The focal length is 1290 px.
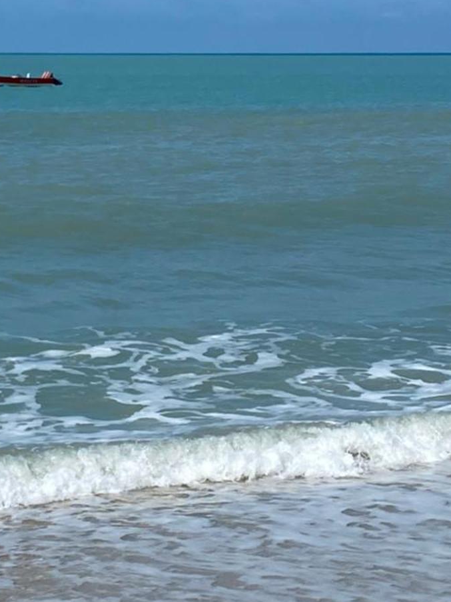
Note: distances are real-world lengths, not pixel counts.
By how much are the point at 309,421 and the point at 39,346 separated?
327 centimetres

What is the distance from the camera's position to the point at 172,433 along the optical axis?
8.74m

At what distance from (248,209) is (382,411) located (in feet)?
37.7

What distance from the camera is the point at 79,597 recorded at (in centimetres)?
592

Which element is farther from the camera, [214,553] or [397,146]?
[397,146]

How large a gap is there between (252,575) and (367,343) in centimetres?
536

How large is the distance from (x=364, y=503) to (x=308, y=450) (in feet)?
2.98

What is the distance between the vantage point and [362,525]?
6.99m

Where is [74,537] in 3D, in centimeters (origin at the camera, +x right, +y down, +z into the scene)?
(-79, 123, 687)

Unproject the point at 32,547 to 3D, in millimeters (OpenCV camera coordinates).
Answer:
(-976, 1249, 6694)

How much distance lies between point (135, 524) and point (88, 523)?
0.86 feet

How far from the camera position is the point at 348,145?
117ft

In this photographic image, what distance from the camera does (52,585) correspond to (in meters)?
6.09

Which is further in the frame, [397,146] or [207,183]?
[397,146]

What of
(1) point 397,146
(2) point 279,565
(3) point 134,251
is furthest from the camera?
(1) point 397,146

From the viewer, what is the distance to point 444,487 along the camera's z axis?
7659 mm

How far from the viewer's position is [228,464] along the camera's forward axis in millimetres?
8060

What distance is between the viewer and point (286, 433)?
8443mm

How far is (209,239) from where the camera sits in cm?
1766

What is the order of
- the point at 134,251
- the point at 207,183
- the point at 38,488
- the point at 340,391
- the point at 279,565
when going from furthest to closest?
the point at 207,183, the point at 134,251, the point at 340,391, the point at 38,488, the point at 279,565

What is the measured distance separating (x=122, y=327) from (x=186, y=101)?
5522cm

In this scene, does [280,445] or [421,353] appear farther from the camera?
[421,353]

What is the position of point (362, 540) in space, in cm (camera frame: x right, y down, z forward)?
(71, 123, 670)
